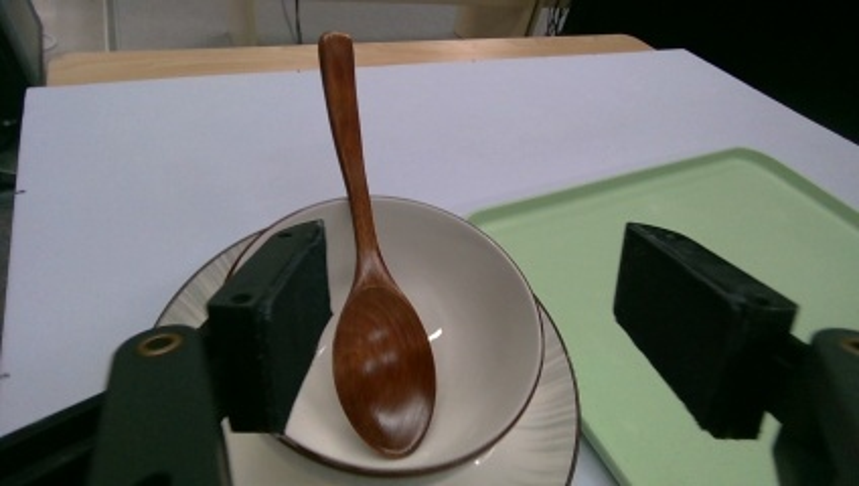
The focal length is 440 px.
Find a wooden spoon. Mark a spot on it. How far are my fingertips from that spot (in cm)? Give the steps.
Where the fingertips would meet: at (468, 251), depth ≈ 11.2 cm
Wooden spoon: at (373, 312), depth ≈ 17.7 cm
Ahead = object depth - fingertip depth = 17.7 - 11.2 = 6.5 cm
Right of the fingertips ≈ -3.2 cm
Down from the fingertips ≈ 2.6 cm
Straight-line distance = √(ahead² + right² + down²) = √(6.5² + (-3.2)² + 2.6²) = 7.7 cm
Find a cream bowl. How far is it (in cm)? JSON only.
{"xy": [477, 304], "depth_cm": 19.4}
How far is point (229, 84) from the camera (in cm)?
37.2
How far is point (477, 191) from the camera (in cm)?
33.4
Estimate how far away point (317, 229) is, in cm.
9.6
